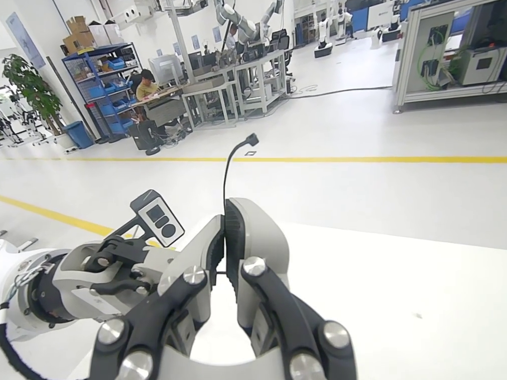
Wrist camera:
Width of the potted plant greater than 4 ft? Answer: Nope.
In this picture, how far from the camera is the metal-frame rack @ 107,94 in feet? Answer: Looks like 14.6 ft.
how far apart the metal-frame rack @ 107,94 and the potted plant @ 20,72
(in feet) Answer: Just about 5.0 ft.
